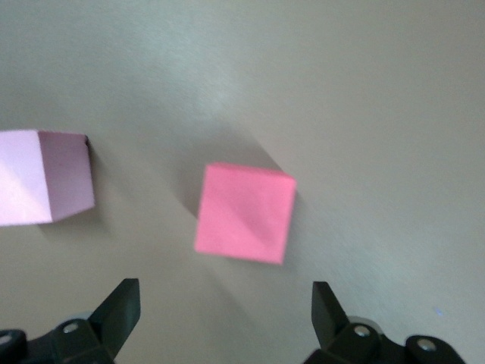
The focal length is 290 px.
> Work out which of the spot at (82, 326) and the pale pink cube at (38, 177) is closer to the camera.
The spot at (82, 326)
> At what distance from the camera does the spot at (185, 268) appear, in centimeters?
26.4 centimeters
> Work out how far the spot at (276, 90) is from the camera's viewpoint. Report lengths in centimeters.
24.7 centimeters
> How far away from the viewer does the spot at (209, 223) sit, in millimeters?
198 millimeters
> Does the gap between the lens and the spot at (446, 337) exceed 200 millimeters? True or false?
True
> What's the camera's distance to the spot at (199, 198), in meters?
0.257 meters
